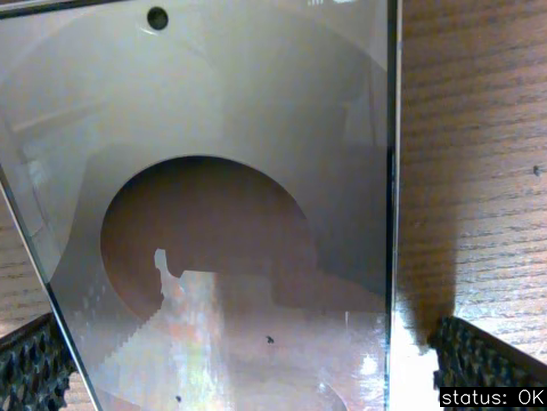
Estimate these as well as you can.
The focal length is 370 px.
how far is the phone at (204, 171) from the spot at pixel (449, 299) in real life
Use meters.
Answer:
Approx. 0.068 meters
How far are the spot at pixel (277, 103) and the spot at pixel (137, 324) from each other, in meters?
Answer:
Approx. 0.060 meters
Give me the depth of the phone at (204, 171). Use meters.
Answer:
Approx. 0.071 meters
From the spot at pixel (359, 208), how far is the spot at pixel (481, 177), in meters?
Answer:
Approx. 0.029 meters
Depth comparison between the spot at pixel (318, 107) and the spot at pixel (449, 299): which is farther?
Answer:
The spot at pixel (449, 299)
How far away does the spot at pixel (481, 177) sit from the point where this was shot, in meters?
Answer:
Approx. 0.081 meters
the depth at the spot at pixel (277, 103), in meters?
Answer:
Approx. 0.066 meters
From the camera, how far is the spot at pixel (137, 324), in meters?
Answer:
Approx. 0.086 meters
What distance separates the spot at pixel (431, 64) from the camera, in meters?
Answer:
Approx. 0.072 meters
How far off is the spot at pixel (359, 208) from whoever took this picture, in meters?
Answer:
Approx. 0.075 meters
